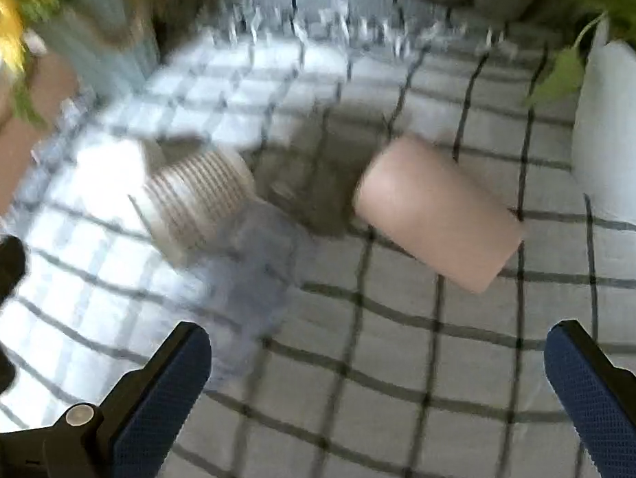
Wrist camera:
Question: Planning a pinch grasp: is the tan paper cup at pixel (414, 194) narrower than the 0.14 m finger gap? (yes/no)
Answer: yes

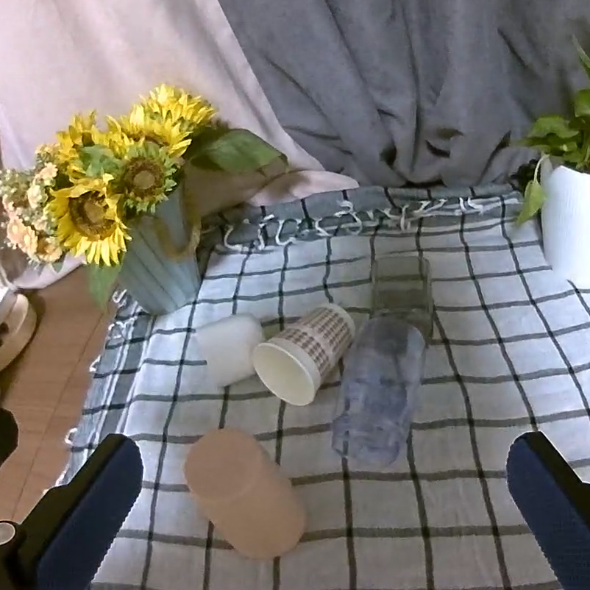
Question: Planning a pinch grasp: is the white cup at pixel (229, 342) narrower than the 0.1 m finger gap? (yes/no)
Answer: yes

